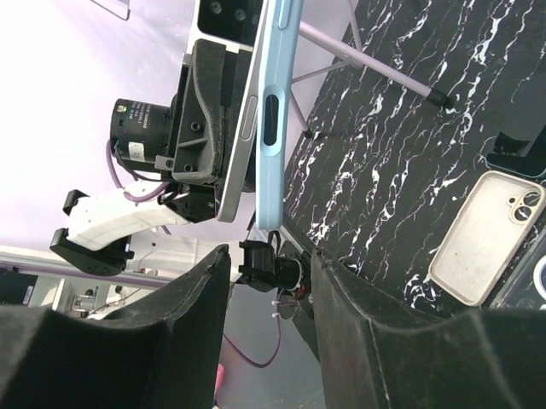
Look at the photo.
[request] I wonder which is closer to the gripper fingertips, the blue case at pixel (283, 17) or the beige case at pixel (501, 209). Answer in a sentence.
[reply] Comparing the blue case at pixel (283, 17) with the beige case at pixel (501, 209), the fingertips are nearer to the blue case.
